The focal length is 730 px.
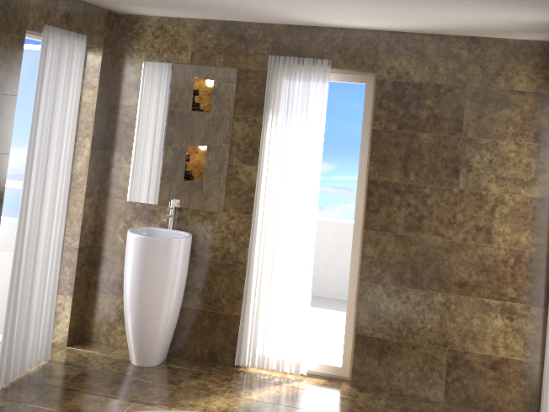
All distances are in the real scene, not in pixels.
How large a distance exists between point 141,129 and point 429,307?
2481mm

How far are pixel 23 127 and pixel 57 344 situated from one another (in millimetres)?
1605

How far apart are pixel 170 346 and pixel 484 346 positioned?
7.38 ft

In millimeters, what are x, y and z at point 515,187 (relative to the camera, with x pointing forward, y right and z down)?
(5004, 1648, -125)

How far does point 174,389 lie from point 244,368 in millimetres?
659

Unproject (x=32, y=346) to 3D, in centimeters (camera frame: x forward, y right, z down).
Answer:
(517, -158, 89)

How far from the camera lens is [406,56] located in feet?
16.7

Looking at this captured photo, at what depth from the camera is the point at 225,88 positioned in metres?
5.45

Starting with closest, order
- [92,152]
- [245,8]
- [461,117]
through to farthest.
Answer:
[245,8] → [461,117] → [92,152]

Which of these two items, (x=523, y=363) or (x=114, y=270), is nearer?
(x=523, y=363)

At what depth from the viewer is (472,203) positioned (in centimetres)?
509

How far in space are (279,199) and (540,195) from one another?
1813 mm

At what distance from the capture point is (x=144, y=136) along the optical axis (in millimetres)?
5645

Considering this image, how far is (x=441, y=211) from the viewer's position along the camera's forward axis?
514 centimetres

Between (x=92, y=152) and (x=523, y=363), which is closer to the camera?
(x=523, y=363)

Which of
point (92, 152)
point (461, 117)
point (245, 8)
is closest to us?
point (245, 8)

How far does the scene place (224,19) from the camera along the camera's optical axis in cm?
538

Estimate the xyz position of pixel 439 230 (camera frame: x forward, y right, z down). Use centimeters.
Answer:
(516, 114, 16)

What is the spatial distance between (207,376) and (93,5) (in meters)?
2.73

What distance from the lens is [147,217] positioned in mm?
5701

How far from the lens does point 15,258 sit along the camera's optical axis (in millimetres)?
4786

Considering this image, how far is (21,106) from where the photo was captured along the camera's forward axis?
18.3 ft

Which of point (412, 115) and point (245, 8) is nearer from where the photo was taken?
point (245, 8)
